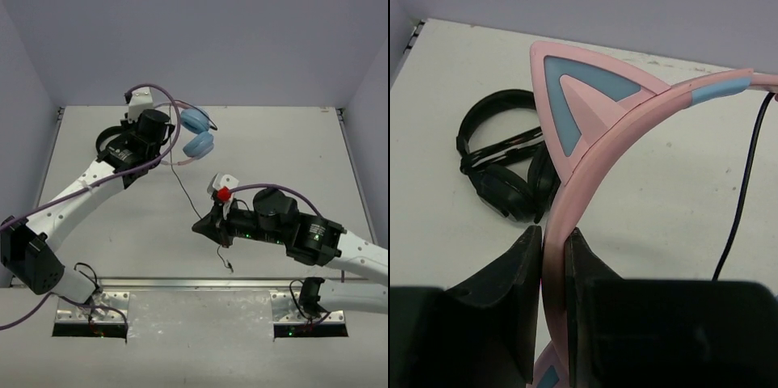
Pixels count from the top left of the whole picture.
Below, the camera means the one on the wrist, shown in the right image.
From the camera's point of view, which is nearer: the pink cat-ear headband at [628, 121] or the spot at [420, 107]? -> The pink cat-ear headband at [628, 121].
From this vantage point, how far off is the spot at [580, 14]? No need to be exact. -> 490 mm.
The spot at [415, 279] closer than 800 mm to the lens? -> Yes.
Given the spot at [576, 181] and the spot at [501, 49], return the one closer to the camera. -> The spot at [576, 181].
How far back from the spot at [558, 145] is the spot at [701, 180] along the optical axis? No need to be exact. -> 331 mm.
